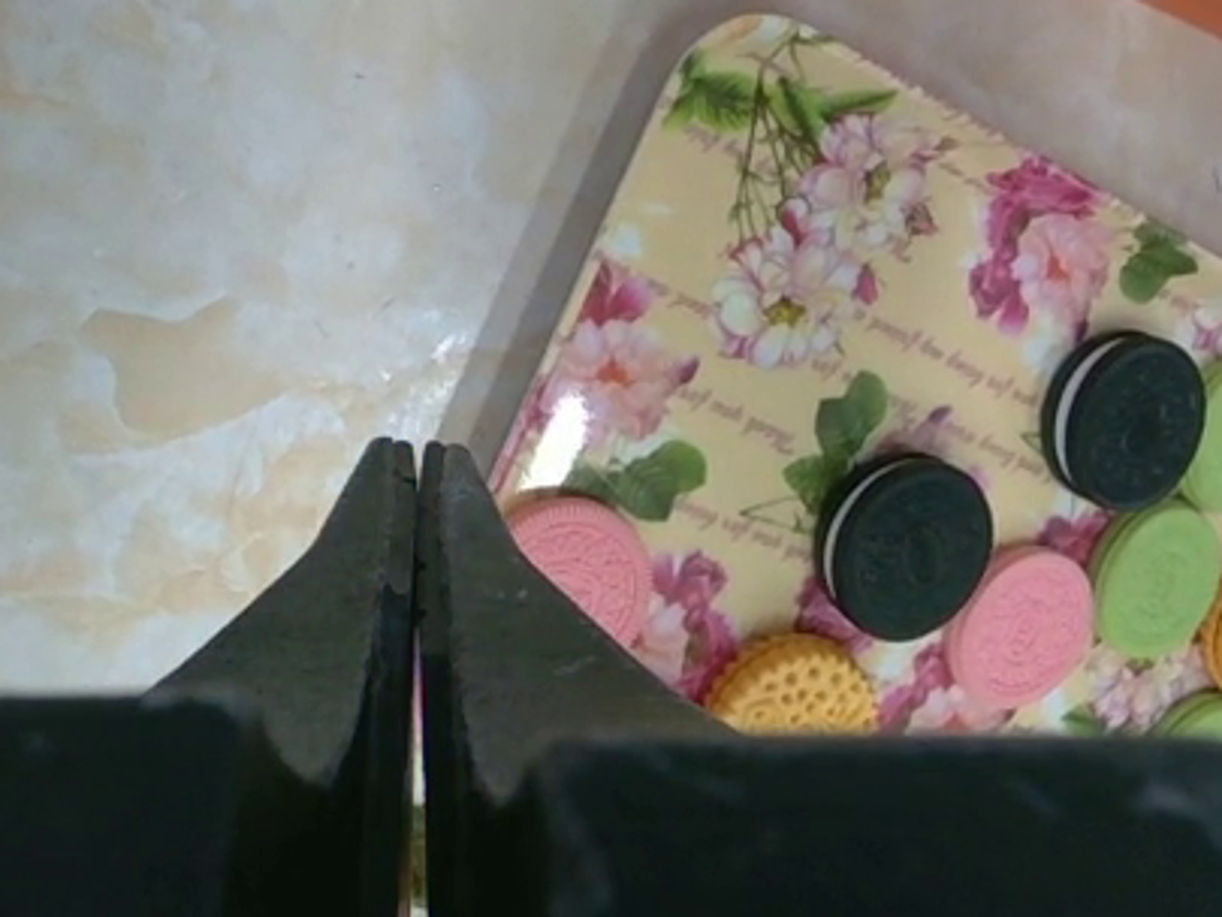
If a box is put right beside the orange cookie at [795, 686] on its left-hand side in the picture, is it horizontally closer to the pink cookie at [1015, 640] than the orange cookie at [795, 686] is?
no
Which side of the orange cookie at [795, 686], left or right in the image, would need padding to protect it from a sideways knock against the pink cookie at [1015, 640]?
right
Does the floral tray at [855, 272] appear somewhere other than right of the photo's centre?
no
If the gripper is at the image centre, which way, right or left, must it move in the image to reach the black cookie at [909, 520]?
right
